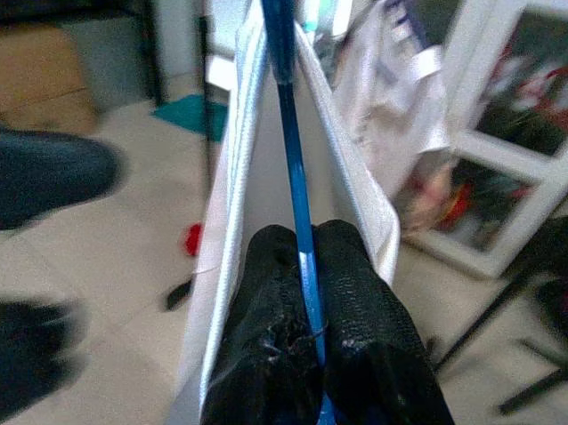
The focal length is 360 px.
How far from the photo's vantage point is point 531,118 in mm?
848

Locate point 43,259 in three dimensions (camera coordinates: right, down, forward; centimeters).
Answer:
(-68.2, 13.2, 101.4)

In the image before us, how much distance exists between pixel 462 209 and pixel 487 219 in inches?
2.74

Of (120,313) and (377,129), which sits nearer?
(377,129)

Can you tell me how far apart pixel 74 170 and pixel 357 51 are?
0.53 metres

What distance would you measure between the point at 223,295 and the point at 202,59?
0.69 meters

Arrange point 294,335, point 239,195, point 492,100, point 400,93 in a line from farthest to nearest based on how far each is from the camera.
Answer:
point 492,100 > point 400,93 > point 239,195 > point 294,335

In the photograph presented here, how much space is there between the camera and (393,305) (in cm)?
6.2

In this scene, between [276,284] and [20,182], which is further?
[20,182]

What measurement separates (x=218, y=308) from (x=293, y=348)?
1.9 centimetres

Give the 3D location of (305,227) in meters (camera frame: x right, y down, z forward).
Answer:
(0.005, 0.003, 0.077)

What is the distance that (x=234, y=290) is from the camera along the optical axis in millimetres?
75

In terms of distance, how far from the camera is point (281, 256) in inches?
2.91

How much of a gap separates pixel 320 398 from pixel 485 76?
38.83 inches

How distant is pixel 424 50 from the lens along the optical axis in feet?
1.39

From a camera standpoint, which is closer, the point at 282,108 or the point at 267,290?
the point at 267,290

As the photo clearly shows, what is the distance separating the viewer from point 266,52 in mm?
100

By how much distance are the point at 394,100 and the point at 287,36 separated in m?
0.42

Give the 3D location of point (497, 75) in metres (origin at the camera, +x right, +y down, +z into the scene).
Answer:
(0.515, -0.332, 0.857)

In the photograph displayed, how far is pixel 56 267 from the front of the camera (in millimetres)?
1003

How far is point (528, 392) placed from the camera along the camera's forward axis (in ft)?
2.57

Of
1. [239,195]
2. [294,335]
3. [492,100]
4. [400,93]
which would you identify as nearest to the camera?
[294,335]

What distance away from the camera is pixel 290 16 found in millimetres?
80
